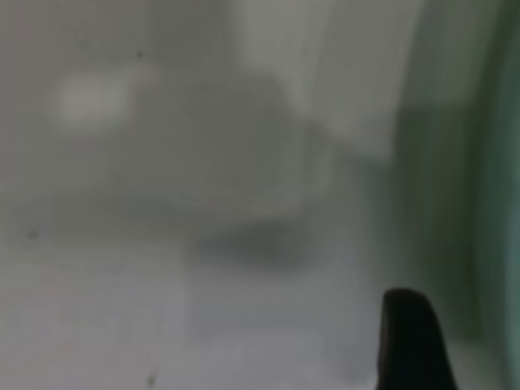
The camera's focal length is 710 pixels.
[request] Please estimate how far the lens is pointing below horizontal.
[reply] about 65°
